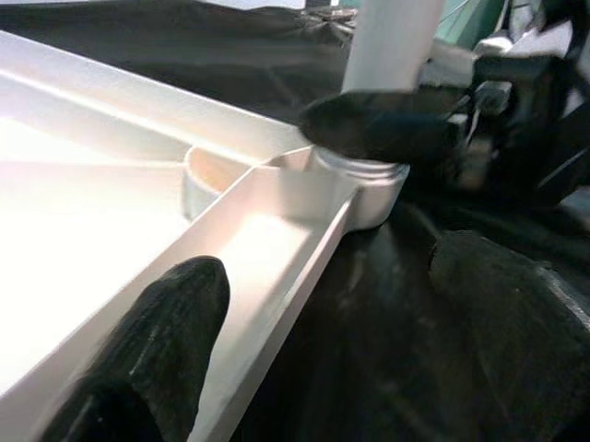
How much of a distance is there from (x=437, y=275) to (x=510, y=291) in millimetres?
30

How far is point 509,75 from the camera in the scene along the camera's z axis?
0.139 meters

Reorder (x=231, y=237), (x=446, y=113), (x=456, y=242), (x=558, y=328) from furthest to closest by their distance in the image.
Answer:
(x=231, y=237) > (x=446, y=113) > (x=456, y=242) > (x=558, y=328)

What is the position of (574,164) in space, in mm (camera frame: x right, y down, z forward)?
(102, -21, 138)

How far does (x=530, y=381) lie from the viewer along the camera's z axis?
0.224ft

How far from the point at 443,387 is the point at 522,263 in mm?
81

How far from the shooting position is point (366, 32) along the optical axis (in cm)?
15.8

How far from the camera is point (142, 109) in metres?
0.242

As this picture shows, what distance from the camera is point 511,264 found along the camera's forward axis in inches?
3.03

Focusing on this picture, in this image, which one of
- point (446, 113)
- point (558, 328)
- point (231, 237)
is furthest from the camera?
point (231, 237)

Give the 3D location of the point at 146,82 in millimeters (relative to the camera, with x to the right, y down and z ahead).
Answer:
(-97, -88, 233)

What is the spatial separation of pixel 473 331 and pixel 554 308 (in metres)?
0.026

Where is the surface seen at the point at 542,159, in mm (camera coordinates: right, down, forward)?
(94, -24, 144)

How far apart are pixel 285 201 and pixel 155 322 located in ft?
0.455

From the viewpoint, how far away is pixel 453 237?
9.9 centimetres

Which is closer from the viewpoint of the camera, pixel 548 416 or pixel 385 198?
pixel 548 416

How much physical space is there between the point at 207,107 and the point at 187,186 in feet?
0.218

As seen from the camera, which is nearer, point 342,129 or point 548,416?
point 548,416

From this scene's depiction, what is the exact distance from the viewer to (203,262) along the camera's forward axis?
9.3 centimetres

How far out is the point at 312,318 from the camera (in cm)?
15.4

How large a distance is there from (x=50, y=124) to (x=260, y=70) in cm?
19.1

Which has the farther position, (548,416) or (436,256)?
(436,256)

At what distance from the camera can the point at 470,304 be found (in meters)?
0.087
